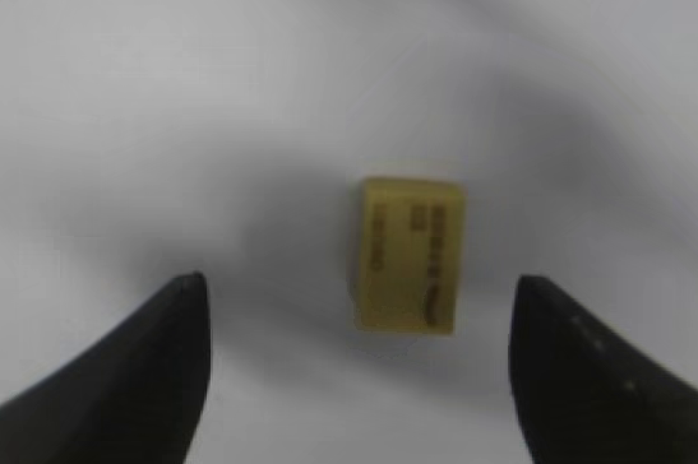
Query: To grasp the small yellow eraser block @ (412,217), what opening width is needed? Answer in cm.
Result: 2.2 cm
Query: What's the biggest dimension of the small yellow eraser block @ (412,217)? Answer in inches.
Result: 1.3 in
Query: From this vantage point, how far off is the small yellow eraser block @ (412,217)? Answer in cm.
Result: 13.4 cm
